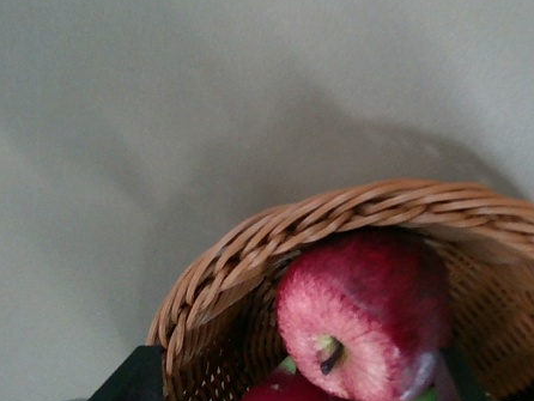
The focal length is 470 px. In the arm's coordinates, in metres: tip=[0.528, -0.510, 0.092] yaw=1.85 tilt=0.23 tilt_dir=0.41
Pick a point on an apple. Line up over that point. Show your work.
Apple: at (363, 313)
Where the gripper would land: (300, 333)
Offset right in the image ≈ 0.024 m
Offset up in the image ≈ 0.015 m
Image right, in the arm's axes = (cos(yaw), sin(yaw)) = (cos(1.85), sin(1.85)) = (-0.276, 0.961)
Image up, in the arm's axes = (-sin(yaw), cos(yaw)) = (-0.961, -0.276)
Move = offset right * image right + offset up * image up = 0.024 * (-0.276, 0.961) + 0.015 * (-0.961, -0.276) = (-0.021, 0.019) m
Goal = tip + move = (0.528, -0.510) + (-0.021, 0.019) = (0.507, -0.491) m
Length of the move = sqrt((-0.021)^2 + 0.019^2) = 0.028 m
Already lined up (within 0.02 m)? 0.028 >= 0.02, so no
